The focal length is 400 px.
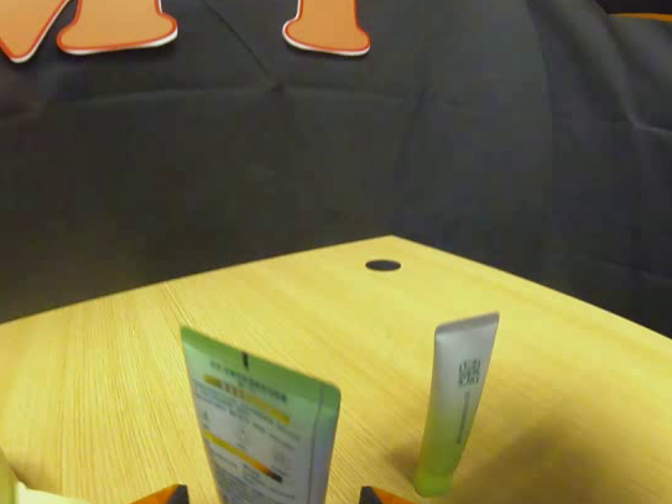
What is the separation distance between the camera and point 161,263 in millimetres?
541

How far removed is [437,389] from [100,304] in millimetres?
481

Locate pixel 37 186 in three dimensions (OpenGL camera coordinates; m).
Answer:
(-0.375, 0.120, -0.399)

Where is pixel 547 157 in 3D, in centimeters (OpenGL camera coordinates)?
(37.8, 20.6, -61.4)

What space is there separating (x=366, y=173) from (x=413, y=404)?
1.674 feet

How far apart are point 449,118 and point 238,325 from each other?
64.0 centimetres

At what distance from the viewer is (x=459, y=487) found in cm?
19.7

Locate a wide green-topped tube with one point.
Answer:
(265, 456)

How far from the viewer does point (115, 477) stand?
0.606ft

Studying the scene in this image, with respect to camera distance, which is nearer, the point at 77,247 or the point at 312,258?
the point at 77,247

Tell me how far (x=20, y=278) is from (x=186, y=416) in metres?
0.374

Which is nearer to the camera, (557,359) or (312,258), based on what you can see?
(557,359)

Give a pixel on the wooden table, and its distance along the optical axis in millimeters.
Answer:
(597, 419), 255 millimeters

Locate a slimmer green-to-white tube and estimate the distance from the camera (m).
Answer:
(458, 400), 0.167 m

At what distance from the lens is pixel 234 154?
0.554 meters

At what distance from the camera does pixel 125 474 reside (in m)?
0.188

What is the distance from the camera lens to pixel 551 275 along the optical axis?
25.51 inches

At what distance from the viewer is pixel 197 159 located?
52.4cm

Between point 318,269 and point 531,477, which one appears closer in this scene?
point 531,477

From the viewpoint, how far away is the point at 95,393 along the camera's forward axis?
0.275m
